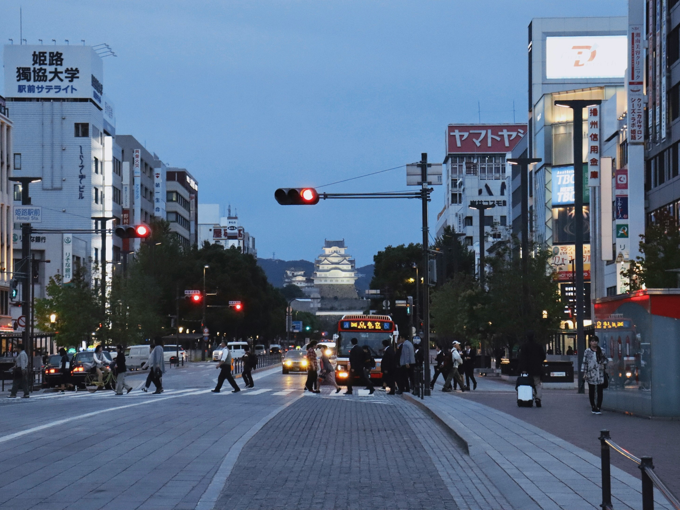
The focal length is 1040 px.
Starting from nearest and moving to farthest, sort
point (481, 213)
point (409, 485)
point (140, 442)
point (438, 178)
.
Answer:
1. point (409, 485)
2. point (140, 442)
3. point (438, 178)
4. point (481, 213)

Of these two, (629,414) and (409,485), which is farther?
(629,414)

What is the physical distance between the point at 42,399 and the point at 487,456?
820 inches

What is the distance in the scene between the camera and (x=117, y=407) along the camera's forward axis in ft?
78.3

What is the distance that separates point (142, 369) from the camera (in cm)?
6481

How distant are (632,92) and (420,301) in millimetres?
16121

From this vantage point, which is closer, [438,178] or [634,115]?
[438,178]

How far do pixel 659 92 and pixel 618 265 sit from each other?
49.4 feet

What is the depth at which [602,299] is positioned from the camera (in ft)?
77.9

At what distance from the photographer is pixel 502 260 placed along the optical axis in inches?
1842

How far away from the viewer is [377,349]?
46126 millimetres

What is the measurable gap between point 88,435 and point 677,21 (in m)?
38.2

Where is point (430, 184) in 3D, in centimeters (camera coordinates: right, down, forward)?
(289, -225, 3306)

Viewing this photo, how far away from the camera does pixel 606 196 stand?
207 feet

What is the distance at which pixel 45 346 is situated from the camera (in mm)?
60557

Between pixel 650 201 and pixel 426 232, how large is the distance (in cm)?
2300

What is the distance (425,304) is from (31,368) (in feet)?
47.0

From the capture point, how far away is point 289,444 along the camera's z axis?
15.0 m

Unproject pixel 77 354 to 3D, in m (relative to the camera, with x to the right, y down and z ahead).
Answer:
(-10.34, 3.94, 41.12)

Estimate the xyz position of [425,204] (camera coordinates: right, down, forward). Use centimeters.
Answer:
(271, -159, 3297)

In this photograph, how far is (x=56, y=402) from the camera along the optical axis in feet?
89.9

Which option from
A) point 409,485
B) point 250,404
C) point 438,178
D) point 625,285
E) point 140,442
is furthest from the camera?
point 625,285

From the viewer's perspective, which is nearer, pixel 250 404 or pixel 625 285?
pixel 250 404
